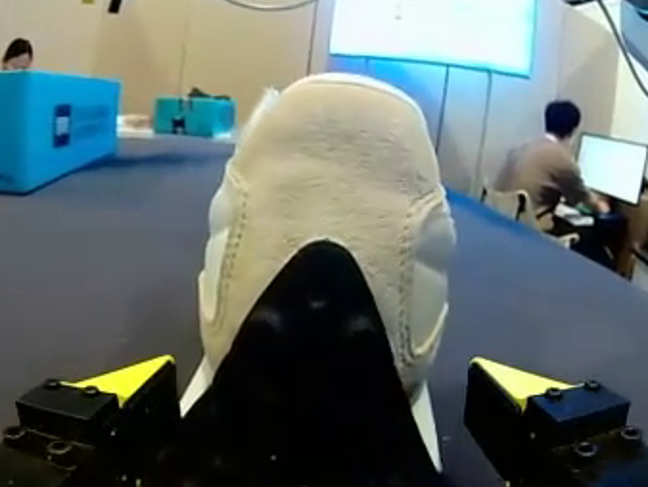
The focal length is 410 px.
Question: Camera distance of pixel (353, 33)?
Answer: 1.93 metres.

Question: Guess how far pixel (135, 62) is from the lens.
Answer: 2.29 metres.

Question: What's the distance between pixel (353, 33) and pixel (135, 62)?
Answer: 1.47 metres.

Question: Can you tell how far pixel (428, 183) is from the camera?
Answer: 0.09 metres.

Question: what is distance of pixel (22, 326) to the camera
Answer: 0.16 metres.

